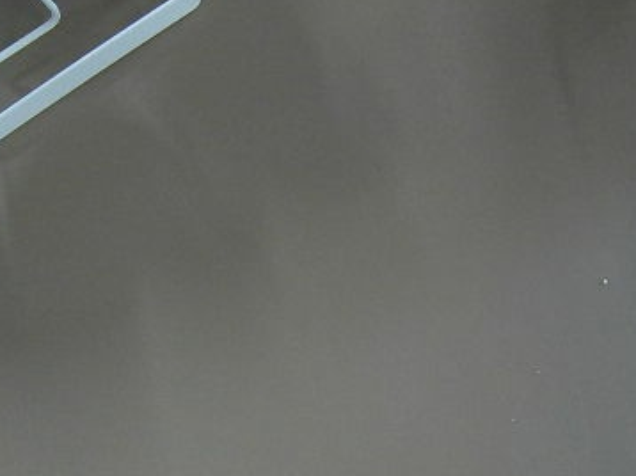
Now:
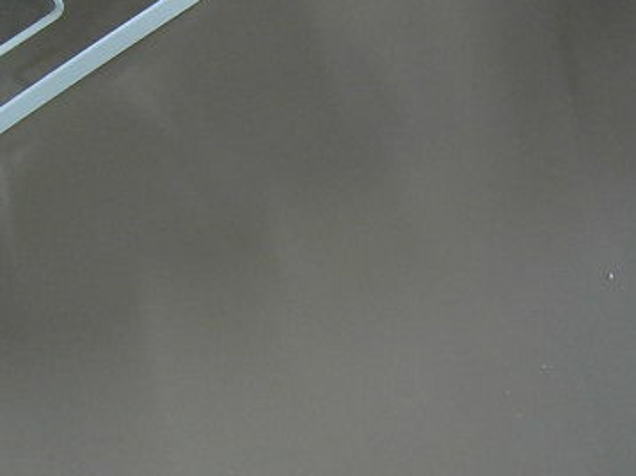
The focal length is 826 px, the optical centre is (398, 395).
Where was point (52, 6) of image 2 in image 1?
[49, 15]
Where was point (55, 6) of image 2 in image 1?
[52, 15]
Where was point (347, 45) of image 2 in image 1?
[342, 52]
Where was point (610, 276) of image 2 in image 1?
[604, 281]
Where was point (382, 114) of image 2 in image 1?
[378, 121]
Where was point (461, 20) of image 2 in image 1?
[455, 27]
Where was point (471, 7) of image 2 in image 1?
[465, 15]
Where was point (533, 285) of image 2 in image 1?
[528, 290]
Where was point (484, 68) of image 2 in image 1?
[478, 75]
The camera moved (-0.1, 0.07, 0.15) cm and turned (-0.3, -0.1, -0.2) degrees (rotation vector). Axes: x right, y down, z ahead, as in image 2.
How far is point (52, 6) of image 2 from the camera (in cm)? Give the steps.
Same point in image 1: (49, 15)
Lens distortion: small
Corrected for the turn = (49, 15) rotated by (0.3, 0.1, 0.2) degrees = (51, 9)
Parallax in y = 9 − 6 = 3 px, too small to triangulate
Estimated depth ≈ 37.0 cm
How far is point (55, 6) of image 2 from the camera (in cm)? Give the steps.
Same point in image 1: (52, 15)
Lens distortion: small
Corrected for the turn = (52, 15) rotated by (0.3, 0.1, 0.2) degrees = (54, 9)
Parallax in y = 9 − 6 = 3 px, too small to triangulate
Estimated depth ≈ 36.6 cm
